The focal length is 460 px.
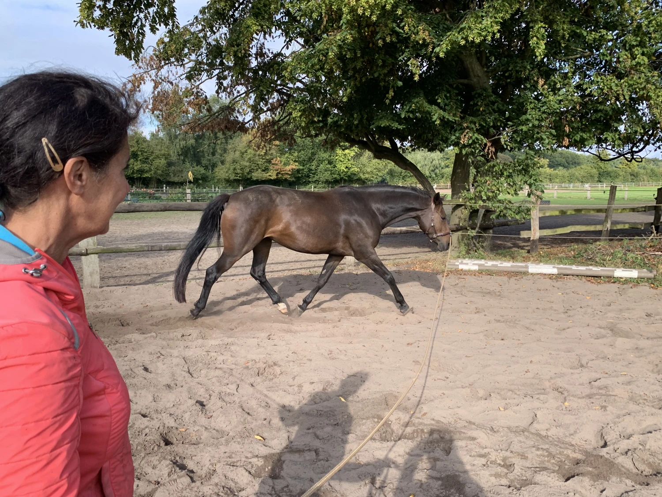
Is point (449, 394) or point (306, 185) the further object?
point (306, 185)

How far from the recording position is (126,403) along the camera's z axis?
99 centimetres

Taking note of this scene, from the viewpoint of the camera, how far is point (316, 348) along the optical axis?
493 cm

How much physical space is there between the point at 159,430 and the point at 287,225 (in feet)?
11.7

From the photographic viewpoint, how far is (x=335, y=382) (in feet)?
13.2

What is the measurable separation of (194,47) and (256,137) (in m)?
3.45

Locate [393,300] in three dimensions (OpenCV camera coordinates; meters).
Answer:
(0.95, 0.79, 7.04)

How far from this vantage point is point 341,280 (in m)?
8.55

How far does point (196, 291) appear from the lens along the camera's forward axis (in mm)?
7559

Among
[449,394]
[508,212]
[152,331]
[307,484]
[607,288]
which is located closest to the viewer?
[307,484]

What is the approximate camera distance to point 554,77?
28.5 ft

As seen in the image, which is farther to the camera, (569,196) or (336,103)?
(569,196)

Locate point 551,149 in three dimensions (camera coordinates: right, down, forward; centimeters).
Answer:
(434, -195, 906)

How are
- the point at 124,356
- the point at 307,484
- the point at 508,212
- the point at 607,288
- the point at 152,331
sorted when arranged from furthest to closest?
the point at 508,212 → the point at 607,288 → the point at 152,331 → the point at 124,356 → the point at 307,484

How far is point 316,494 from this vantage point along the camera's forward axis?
8.48 ft

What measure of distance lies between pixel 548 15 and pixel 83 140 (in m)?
9.11

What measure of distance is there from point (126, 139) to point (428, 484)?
2.46m

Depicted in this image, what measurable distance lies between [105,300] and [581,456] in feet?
21.0

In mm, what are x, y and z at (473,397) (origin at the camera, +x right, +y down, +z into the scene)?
(1153, 1204, 3725)

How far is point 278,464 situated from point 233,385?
126 centimetres

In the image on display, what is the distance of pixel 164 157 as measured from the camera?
41.4 m

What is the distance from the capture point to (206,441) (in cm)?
312

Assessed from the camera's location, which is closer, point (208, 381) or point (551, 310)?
point (208, 381)
